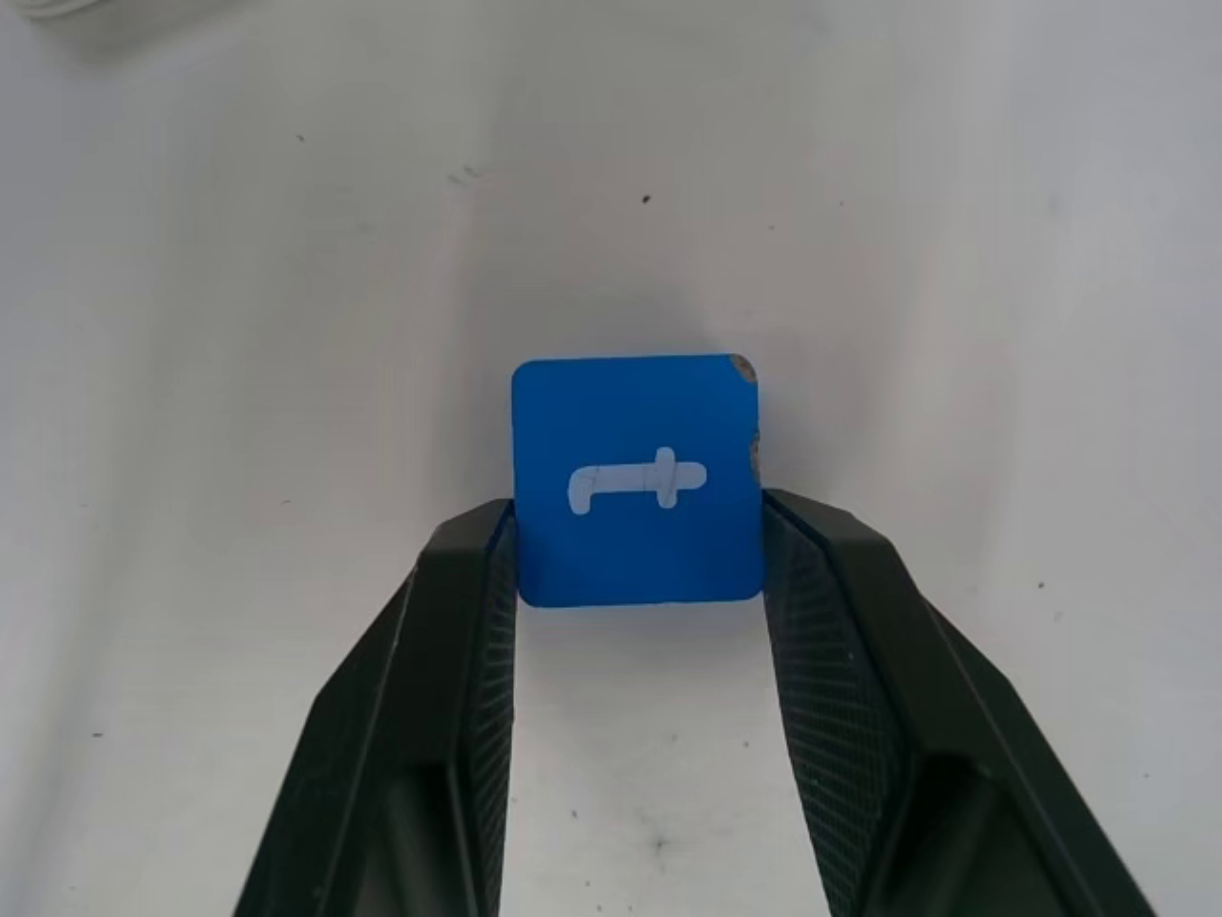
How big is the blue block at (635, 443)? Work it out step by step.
Real size ≈ 3.1 cm
Edge pixels: (632, 357), (641, 603)
Size in the image = √((641 - 632)² + (603 - 357)²) = 246 px
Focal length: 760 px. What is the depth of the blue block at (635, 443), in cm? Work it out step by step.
Distance = focal length · real size / size in the image = 760 · 3.1 / 246 = 9.6 cm
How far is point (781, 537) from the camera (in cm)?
8.7
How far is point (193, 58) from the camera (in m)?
0.107
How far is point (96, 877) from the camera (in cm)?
11.5
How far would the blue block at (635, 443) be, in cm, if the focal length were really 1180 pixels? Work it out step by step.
Distance = focal length · real size / size in the image = 1180 · 3.1 / 246 = 14.9 cm
